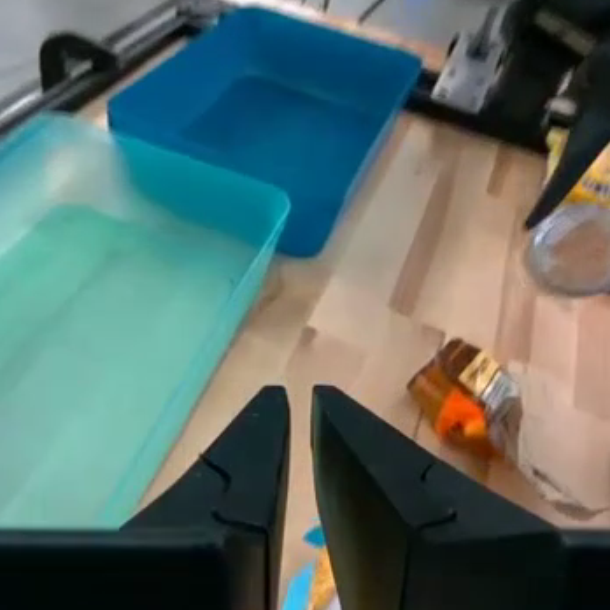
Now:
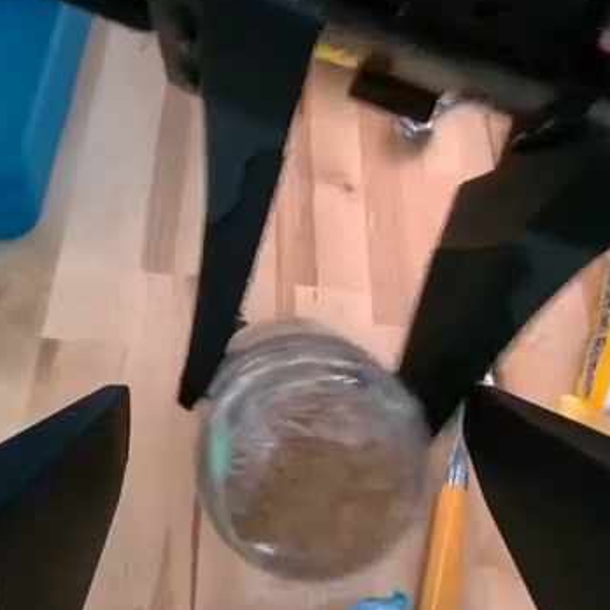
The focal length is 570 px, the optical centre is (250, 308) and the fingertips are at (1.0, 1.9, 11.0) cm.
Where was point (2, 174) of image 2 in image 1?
[328, 200]
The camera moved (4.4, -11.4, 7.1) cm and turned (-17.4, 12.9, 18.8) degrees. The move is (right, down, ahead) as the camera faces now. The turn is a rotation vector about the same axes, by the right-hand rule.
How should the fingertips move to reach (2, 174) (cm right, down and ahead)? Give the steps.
Match in image 1: (328, 200)
Lens distortion: small
With the camera's turn undone = (328, 200) rotated by (17.4, -12.9, -18.8) degrees = (127, 5)
Parallax in y = 5 − 174 = -169 px
Pixels from centre = 5 − 308 = -303 px
Depth = (focal length × move down − pixels from centre × move ahead) ÷ parallax = (570 × (-11.4) − (-303) × 7.1) ÷ (-169) = (-6498 − (-2151.3)) ÷ (-169) = -4346.7 ÷ (-169) = 25.7 cm
Right of the camera = (x − centre x) × depth ÷ focal length = (2 − 250) × 25.7 ÷ 570 = -11.2 cm
Down from the camera = (y − centre y) × depth ÷ focal length = (174 − 308) × 25.7 ÷ 570 = -6.0 cm
From the fingertips = (right, down, depth) − fingertips = (-11.2, -6.0, 25.7) − (1.0, 1.9, 11.0) = (-12.2, -7.9, 14.7) cm
Would the fingertips close on that exact spot? no
